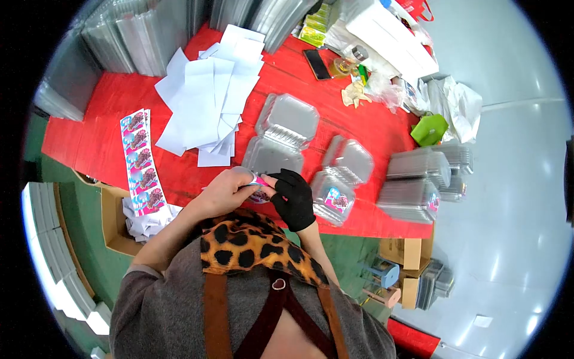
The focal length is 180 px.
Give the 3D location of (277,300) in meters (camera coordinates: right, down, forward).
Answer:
(-0.026, 0.139, 0.181)

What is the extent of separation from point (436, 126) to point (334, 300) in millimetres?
1218

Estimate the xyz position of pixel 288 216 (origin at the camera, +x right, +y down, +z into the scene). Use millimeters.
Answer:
(-23, 70, 363)

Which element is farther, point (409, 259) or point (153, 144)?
point (409, 259)

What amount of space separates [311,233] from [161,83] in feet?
2.071

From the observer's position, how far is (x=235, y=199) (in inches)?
12.45

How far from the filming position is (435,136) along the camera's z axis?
96.7 cm

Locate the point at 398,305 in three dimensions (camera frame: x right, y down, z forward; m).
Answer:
(2.302, 2.904, 3.081)

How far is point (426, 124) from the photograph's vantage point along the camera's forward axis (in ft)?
2.947

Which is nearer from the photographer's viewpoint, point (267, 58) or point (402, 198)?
point (267, 58)

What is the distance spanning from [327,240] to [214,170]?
178.7cm

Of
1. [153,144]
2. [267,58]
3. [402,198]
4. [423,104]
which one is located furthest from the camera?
[423,104]

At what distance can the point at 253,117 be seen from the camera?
56.4 cm

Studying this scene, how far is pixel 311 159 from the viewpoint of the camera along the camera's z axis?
2.148 ft

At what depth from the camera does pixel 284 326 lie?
0.152 metres

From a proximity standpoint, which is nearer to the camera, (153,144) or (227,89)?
(153,144)

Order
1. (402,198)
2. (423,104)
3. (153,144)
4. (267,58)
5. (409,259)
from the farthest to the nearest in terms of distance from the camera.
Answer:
(409,259), (423,104), (402,198), (267,58), (153,144)

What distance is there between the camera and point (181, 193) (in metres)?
0.458

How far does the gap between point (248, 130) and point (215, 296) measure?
50.1cm

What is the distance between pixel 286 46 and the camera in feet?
2.044

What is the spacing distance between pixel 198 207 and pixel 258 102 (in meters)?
0.426

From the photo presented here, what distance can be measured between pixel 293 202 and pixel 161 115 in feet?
1.606

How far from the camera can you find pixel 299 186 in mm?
358
